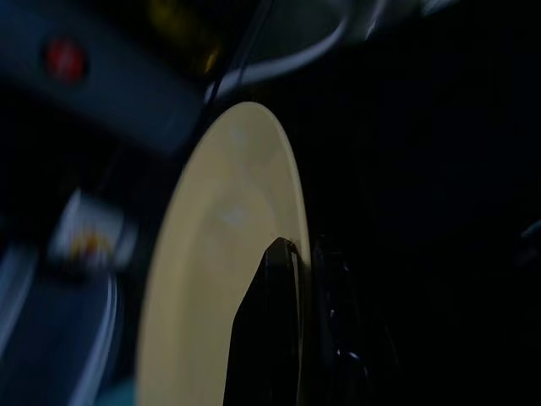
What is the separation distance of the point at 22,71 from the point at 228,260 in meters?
0.320

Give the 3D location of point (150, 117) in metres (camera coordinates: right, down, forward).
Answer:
(-0.151, -0.101, 0.417)

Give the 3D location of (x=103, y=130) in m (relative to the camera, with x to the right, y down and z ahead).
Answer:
(-0.203, -0.084, 0.406)

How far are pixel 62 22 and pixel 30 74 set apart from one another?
63mm

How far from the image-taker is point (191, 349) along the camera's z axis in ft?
0.666

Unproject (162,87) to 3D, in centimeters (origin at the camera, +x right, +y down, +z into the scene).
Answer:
(-14.0, -14.2, 42.7)

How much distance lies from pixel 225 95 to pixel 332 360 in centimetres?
45.8

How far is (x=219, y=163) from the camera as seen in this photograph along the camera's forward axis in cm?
20.4

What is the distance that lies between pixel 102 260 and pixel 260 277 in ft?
1.229

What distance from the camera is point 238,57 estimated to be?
51.3 cm

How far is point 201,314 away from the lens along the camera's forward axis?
8.08 inches

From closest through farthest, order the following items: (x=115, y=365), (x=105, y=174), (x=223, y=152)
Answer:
1. (x=223, y=152)
2. (x=115, y=365)
3. (x=105, y=174)

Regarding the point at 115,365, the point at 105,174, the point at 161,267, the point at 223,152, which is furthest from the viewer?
the point at 105,174

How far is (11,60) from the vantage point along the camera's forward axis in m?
0.337

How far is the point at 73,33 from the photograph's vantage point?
0.357 metres

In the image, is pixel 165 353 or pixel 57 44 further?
pixel 57 44

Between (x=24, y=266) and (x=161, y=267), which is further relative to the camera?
(x=24, y=266)

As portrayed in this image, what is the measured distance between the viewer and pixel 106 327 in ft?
1.132

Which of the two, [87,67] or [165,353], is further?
[87,67]

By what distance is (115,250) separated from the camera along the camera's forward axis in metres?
0.410

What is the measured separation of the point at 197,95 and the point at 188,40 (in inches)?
4.14

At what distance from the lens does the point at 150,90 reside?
41.5cm

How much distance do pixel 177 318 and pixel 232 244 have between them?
0.072 meters
